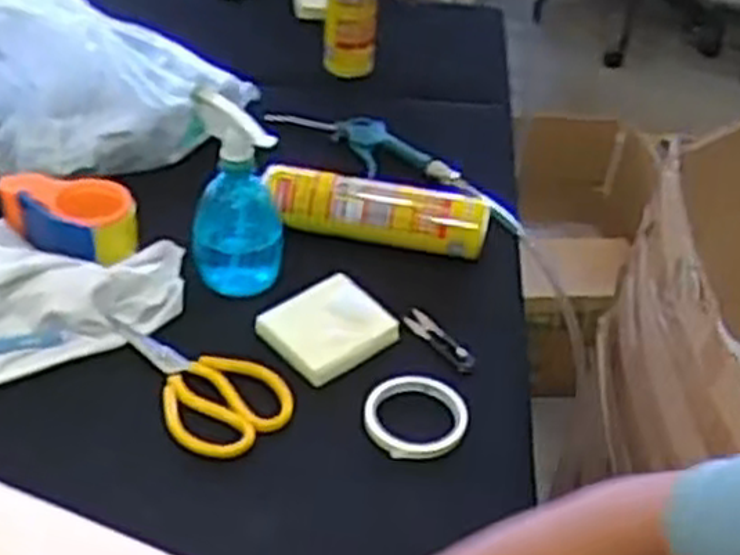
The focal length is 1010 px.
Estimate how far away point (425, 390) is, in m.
0.920
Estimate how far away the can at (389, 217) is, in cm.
108.7
